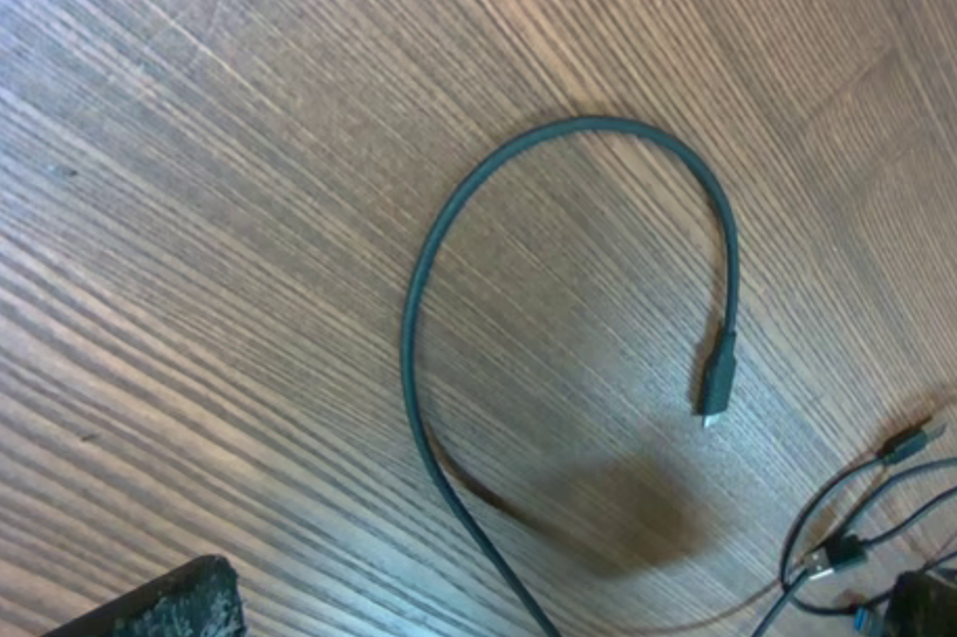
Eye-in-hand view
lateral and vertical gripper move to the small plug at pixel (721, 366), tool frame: 5.6 centimetres right, then 4.1 centimetres down
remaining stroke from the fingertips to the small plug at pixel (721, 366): 15.6 centimetres
